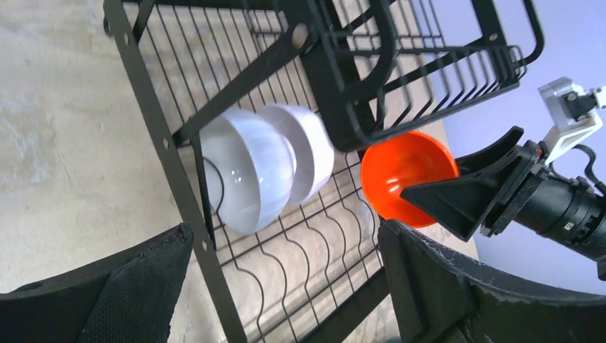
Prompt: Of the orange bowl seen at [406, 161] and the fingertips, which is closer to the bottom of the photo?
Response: The fingertips.

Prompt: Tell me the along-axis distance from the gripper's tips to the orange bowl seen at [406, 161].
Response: Roughly 157mm.

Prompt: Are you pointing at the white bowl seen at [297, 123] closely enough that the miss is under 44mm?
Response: No.

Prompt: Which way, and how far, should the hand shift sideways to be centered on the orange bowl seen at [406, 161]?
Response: Right: 117mm.

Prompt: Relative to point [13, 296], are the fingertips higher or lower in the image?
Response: Higher.

